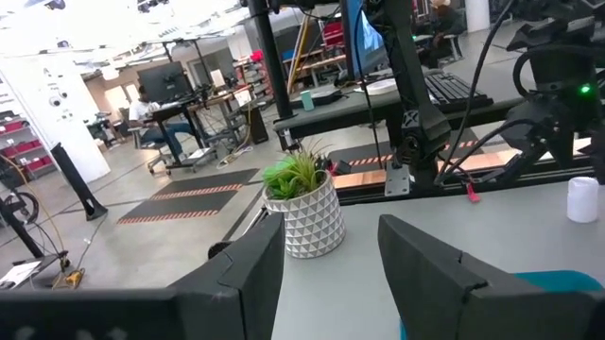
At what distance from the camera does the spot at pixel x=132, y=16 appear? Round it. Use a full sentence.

In this image, the depth of the spot at pixel x=132, y=16 is roughly 456 centimetres.

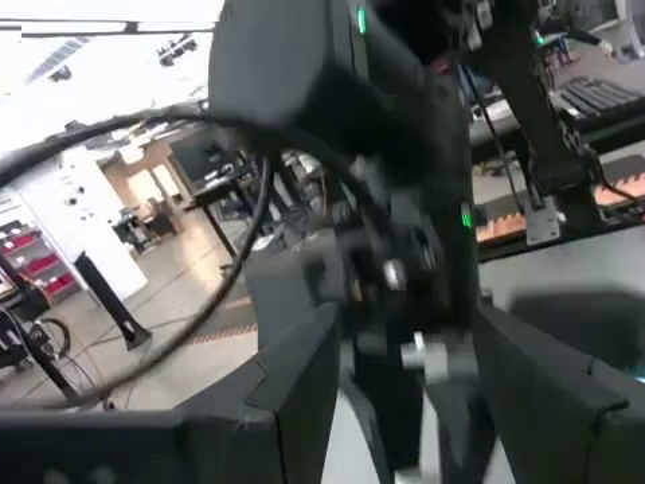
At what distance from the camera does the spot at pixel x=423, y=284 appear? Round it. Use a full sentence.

In this image, the depth of the spot at pixel x=423, y=284 is roughly 16 centimetres.

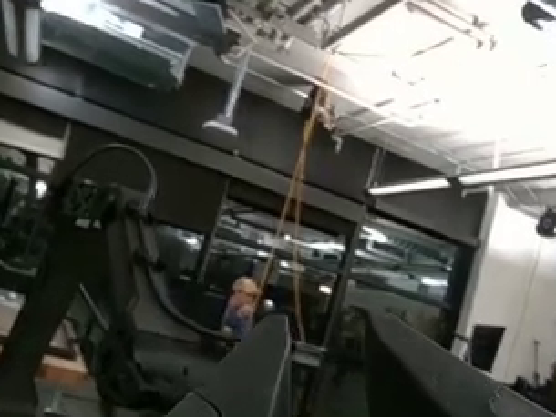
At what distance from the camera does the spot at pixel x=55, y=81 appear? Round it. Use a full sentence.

In this image, the depth of the spot at pixel x=55, y=81 is roughly 451 centimetres.

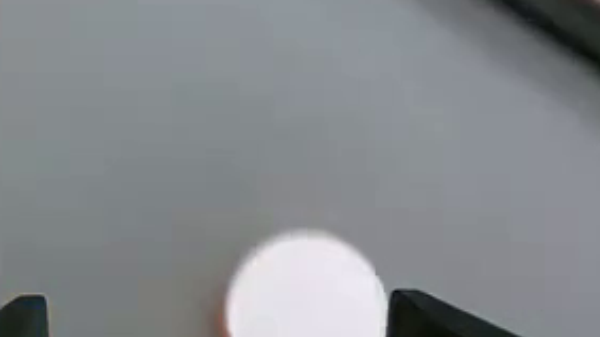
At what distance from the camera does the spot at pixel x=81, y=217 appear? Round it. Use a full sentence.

In this image, the depth of the spot at pixel x=81, y=217 is roughly 25 centimetres.

